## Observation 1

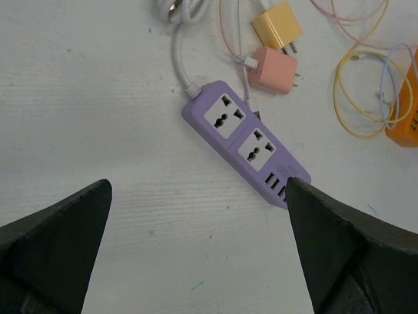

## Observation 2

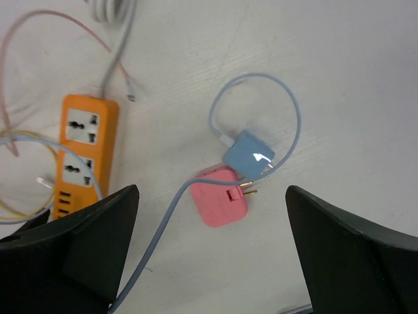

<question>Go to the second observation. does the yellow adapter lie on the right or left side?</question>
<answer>left</answer>
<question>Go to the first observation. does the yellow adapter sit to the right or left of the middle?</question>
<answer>right</answer>
